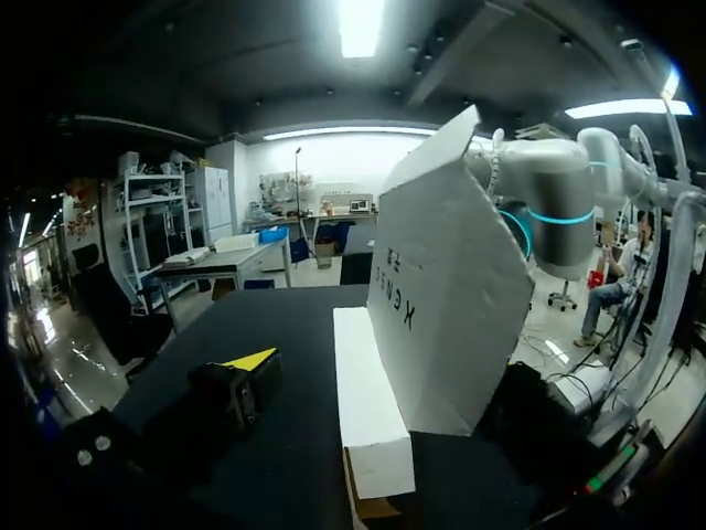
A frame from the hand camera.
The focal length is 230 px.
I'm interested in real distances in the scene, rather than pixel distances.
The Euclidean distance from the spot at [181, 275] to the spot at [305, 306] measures 43.7 inches.
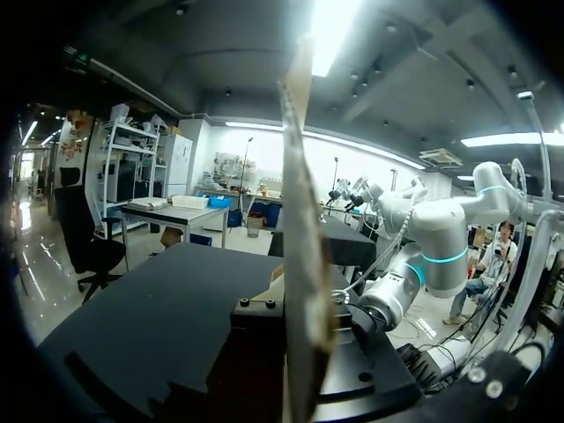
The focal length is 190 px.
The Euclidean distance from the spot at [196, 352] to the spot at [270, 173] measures 182.7 inches.
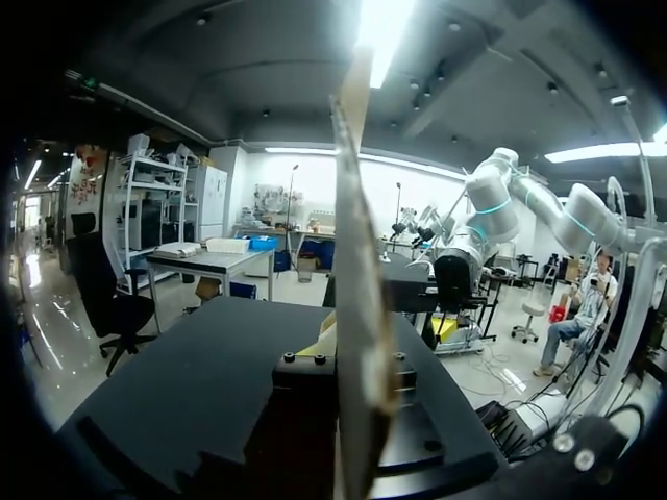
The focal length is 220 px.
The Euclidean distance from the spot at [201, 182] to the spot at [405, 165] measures 167.1 inches.
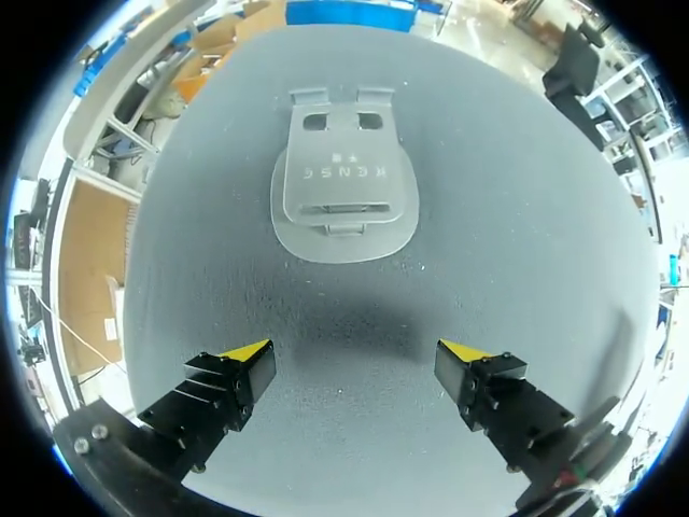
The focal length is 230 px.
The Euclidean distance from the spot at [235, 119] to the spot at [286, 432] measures 8.8 inches.
